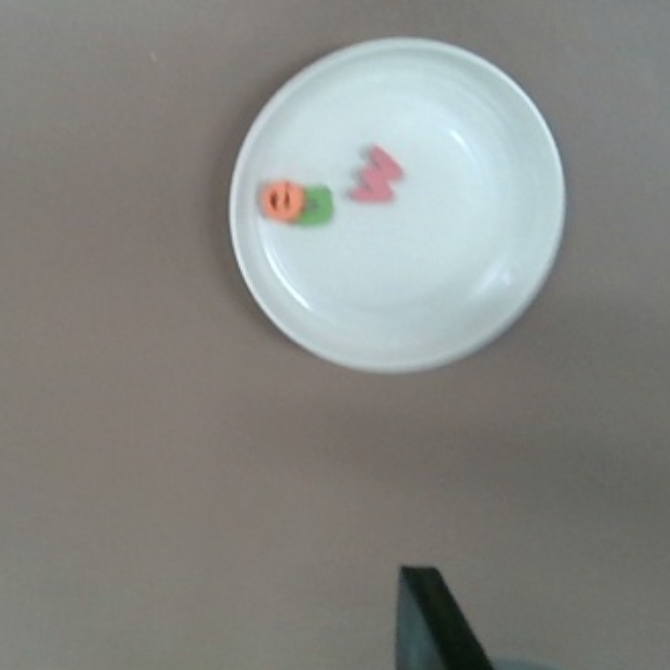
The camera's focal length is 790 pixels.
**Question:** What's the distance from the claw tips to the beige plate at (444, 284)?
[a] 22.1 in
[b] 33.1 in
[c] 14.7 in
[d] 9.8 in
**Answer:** [c]

